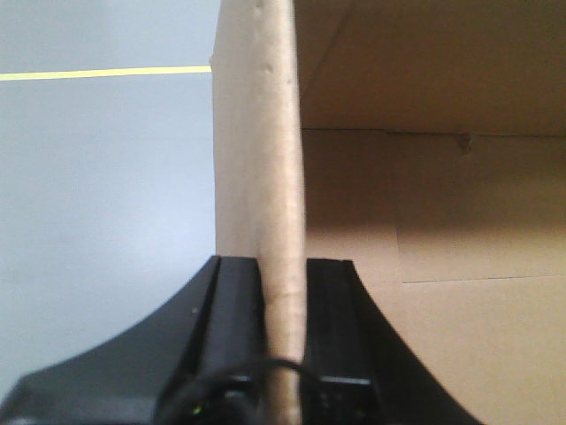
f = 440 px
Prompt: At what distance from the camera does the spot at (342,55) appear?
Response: Somewhere near 23.7 centimetres.

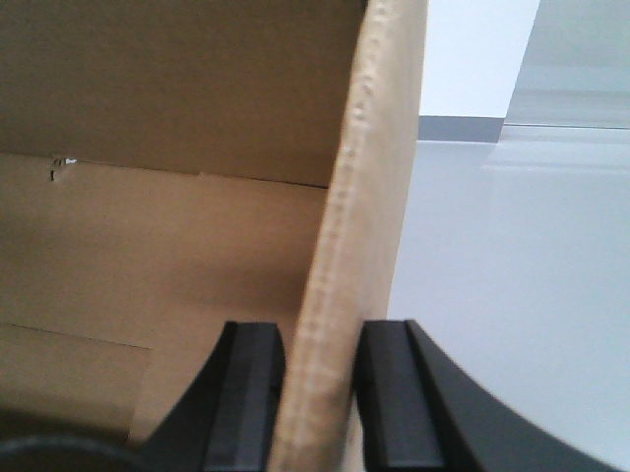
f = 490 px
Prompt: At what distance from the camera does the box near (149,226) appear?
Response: Somewhere near 34.3 centimetres.

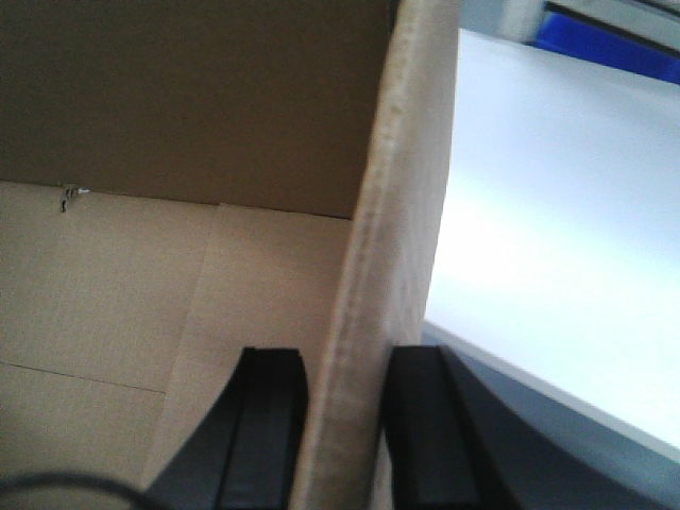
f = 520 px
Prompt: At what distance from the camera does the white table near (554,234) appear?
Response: Somewhere near 57.8 centimetres.

